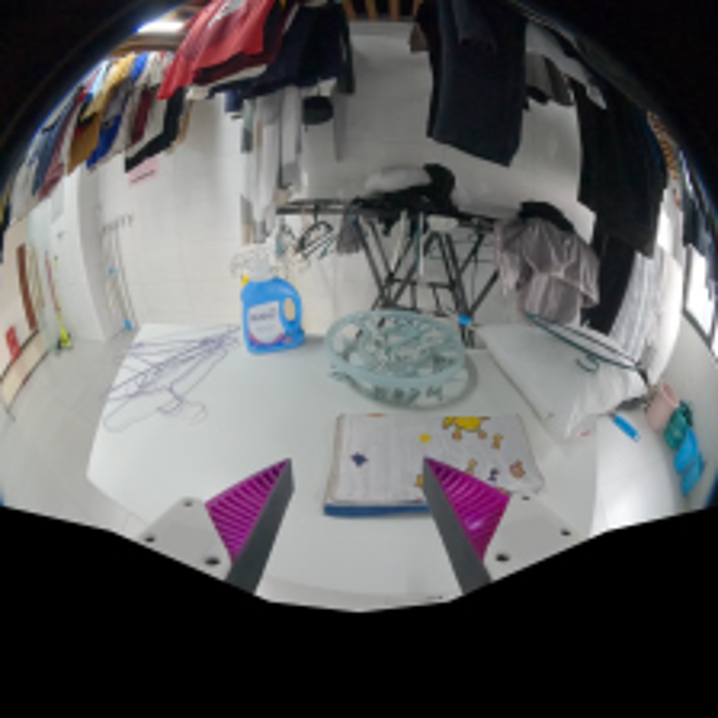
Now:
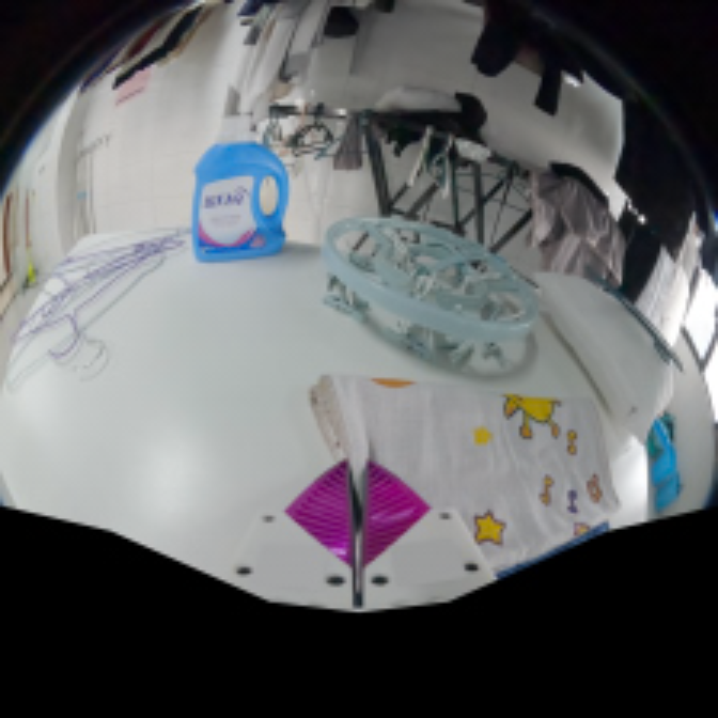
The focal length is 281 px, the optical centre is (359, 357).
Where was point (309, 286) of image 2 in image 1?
[321, 367]
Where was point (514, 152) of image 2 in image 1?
[488, 202]
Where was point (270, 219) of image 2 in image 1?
[293, 324]
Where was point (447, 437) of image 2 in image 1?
[388, 439]
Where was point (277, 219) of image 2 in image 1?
[297, 324]
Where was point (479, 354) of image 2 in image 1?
[423, 395]
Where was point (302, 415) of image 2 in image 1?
[318, 433]
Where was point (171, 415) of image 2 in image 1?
[253, 437]
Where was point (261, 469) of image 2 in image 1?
[298, 456]
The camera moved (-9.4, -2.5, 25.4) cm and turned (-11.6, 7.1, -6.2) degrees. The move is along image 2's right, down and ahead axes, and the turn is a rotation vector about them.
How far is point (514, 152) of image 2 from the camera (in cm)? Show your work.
In image 1: (488, 202)
Lens distortion: too large to triangulate
Estimated depth ≈ 100.5 cm
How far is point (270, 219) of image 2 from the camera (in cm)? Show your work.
In image 1: (293, 324)
Lens distortion: too large to triangulate
Estimated depth ≈ 39.4 cm
